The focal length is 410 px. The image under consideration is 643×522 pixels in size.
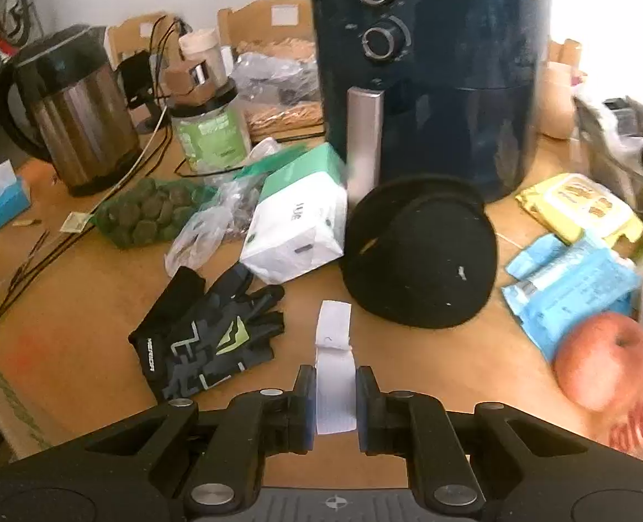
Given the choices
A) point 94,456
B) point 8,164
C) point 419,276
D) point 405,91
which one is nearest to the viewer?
point 94,456

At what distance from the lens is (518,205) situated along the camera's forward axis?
1.450 ft

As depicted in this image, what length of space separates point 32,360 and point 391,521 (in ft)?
1.562

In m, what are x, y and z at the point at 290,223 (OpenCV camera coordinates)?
(-0.027, -0.033, 0.358)

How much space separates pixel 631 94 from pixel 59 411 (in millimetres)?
750

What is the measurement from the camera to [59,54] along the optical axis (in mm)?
445

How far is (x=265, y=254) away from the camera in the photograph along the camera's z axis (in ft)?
1.227

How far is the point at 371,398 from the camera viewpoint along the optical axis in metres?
0.099

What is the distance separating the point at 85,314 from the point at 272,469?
0.930 feet

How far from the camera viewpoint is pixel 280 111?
0.613m

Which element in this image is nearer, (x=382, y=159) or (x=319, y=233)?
(x=319, y=233)

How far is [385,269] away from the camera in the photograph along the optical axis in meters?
0.338

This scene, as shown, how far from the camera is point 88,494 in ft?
0.166

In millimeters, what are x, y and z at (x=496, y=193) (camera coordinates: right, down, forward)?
(194, -76, 430)

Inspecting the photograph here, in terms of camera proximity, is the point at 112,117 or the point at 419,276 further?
the point at 112,117

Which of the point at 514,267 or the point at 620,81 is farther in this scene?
the point at 620,81

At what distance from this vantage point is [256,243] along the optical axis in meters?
0.376

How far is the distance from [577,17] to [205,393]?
0.728 meters

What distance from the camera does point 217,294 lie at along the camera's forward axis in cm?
38.3

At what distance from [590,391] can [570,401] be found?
3.3cm

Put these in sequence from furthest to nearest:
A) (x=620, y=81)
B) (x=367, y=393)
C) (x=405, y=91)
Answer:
1. (x=620, y=81)
2. (x=405, y=91)
3. (x=367, y=393)

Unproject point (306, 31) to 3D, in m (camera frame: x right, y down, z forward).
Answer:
(-0.036, -0.499, 0.800)

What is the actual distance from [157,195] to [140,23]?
103.9 cm
